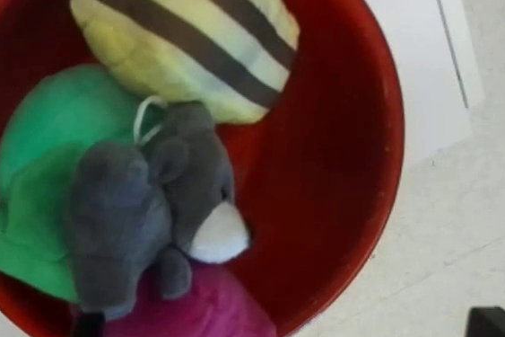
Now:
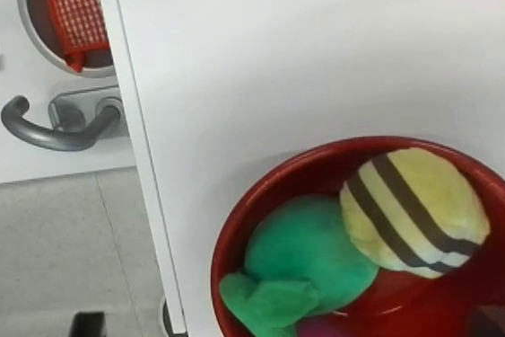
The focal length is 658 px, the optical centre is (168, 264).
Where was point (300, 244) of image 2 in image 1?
[55, 130]
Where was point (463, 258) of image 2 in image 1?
[280, 72]
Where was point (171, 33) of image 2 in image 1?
out of view
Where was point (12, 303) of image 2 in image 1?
out of view
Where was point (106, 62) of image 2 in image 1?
out of view
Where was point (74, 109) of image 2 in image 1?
out of view
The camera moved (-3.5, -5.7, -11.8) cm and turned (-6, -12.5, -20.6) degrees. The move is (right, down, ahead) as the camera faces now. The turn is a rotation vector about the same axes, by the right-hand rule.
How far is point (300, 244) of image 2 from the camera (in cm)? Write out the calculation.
Same point in image 1: (55, 130)
Lens distortion: small
Corrected for the turn = (55, 130) rotated by (6, 12.5, 20.6) degrees = (264, 52)
Shift in y = 52 − 244 = -192 px
Pixels from centre = 52 − 264 = -212 px
Depth = (focal length × move down − pixels from centre × move ahead) ÷ shift = (658 × (-5.7) − (-212) × (-11.8)) ÷ (-192) = (-3750.6 − 2501.6) ÷ (-192) = -6252.2 ÷ (-192) = 32.6 cm
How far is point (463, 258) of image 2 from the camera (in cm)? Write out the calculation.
Same point in image 1: (280, 72)
Lens distortion: small
Corrected for the turn = (280, 72) rotated by (6, 12.5, 20.6) degrees = (523, 64)
Shift in y = 64 − 258 = -194 px
Pixels from centre = 64 − 264 = -200 px
Depth = (focal length × move down − pixels from centre × move ahead) ÷ shift = (658 × (-5.7) − (-200) × (-11.8)) ÷ (-194) = (-3750.6 − 2360) ÷ (-194) = -6110.6 ÷ (-194) = 31.5 cm
